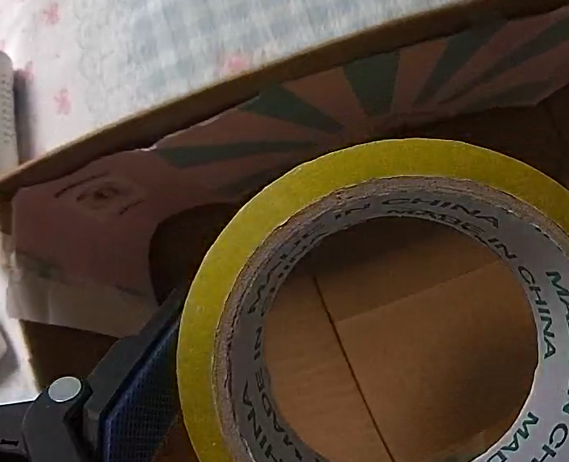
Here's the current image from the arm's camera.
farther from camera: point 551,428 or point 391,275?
point 391,275

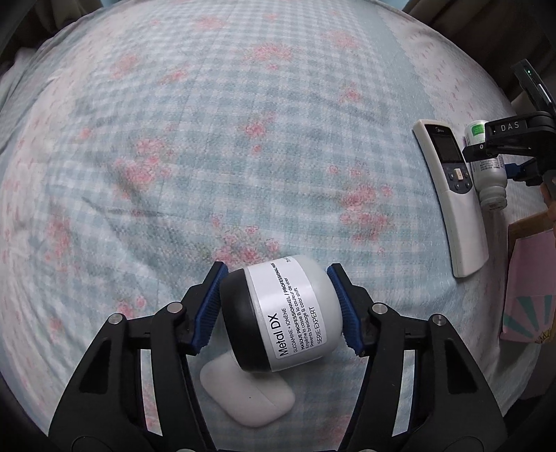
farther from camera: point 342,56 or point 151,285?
point 342,56

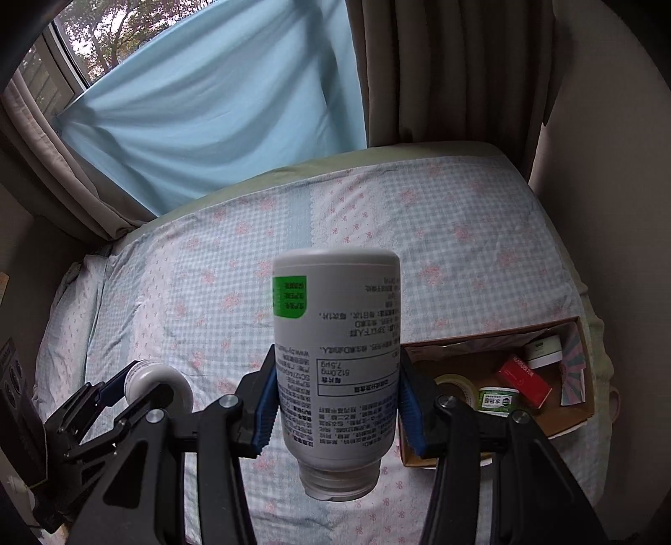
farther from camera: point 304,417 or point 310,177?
point 310,177

